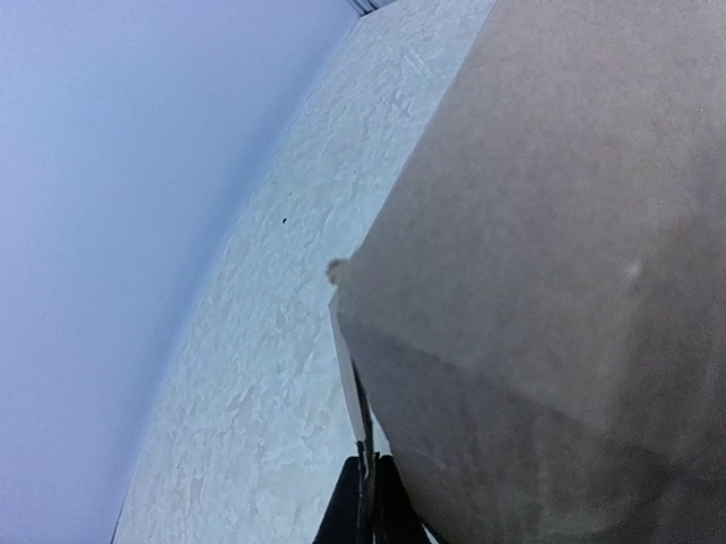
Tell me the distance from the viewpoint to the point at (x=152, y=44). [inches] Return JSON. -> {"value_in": 18.3}
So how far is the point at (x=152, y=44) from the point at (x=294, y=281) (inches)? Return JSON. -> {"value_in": 16.8}
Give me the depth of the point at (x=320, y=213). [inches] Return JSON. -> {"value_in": 16.4}
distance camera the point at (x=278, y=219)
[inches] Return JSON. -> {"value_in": 18.7}
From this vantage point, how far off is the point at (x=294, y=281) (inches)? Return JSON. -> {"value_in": 15.4}
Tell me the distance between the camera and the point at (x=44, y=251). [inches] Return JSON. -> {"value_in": 16.3}
